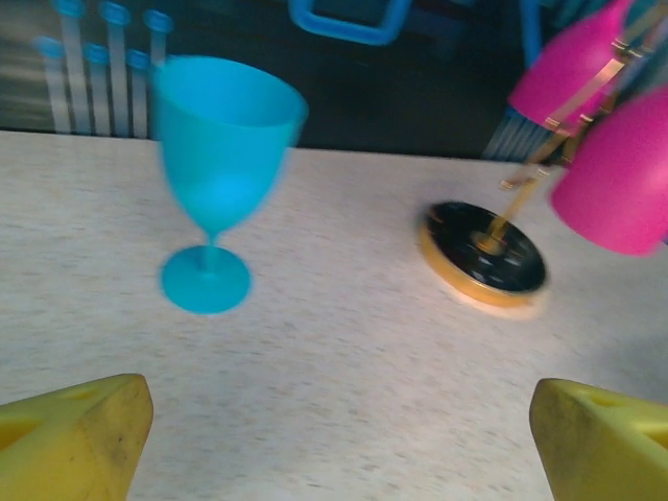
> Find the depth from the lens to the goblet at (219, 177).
~8.9 inches.
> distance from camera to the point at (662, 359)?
~17.3 inches.
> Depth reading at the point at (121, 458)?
~3.3 inches.
